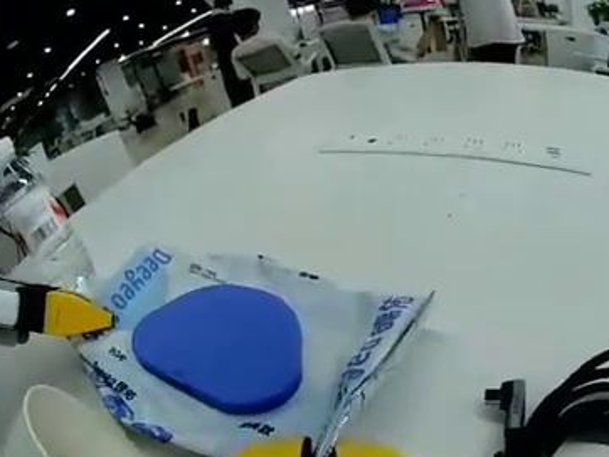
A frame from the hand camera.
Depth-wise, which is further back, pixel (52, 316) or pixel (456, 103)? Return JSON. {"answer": "pixel (456, 103)"}
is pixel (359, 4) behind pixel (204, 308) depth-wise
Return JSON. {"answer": true}
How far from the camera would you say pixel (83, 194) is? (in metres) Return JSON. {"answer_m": 1.77}
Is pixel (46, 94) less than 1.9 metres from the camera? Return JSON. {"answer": false}
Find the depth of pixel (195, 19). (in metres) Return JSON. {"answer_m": 5.24}
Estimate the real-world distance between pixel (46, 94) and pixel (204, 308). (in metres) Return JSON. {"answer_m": 6.42}
